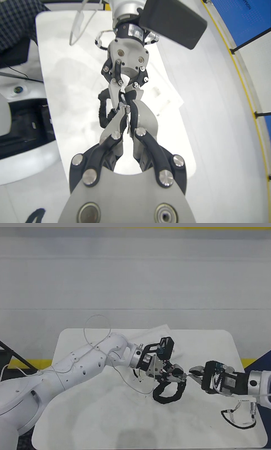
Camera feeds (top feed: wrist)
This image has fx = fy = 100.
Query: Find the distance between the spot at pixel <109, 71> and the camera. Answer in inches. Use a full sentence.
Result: The depth of the spot at pixel <109, 71> is 7.0 inches.
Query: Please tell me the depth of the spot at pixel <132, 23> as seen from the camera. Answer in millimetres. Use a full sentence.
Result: The camera is separated from the spot at pixel <132, 23> by 176 millimetres.
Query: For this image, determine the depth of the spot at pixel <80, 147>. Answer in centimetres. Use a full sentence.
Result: The spot at pixel <80, 147> has a depth from the camera of 40.1 centimetres.
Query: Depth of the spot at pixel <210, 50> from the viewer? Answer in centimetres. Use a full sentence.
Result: Along the camera's viewing axis, the spot at pixel <210, 50> is 189.1 centimetres out.
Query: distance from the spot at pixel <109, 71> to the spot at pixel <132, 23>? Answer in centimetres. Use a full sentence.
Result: The Euclidean distance from the spot at pixel <109, 71> to the spot at pixel <132, 23> measures 9.7 centimetres.
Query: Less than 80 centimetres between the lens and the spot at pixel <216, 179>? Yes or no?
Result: no
